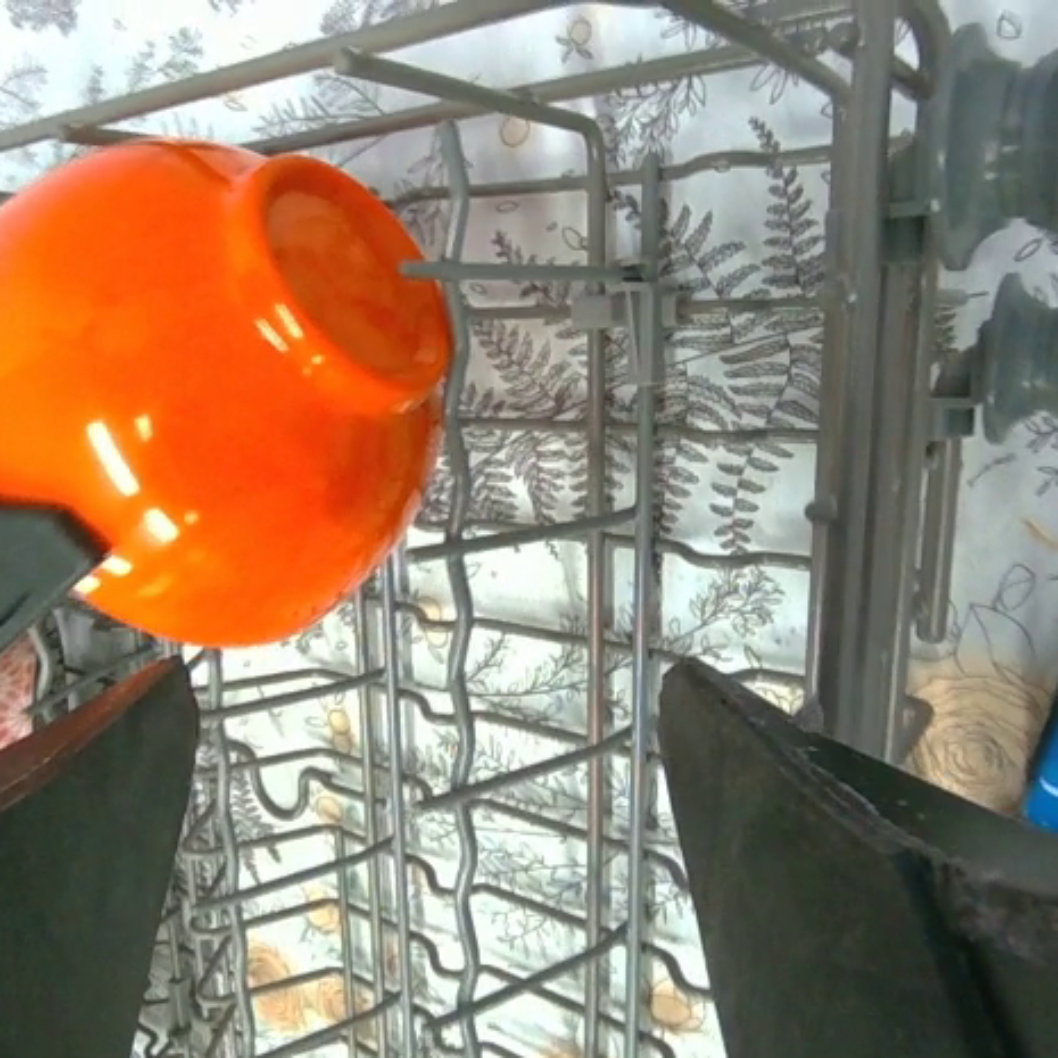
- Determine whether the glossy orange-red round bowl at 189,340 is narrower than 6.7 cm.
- nope
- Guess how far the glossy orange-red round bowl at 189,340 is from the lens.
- 166 mm
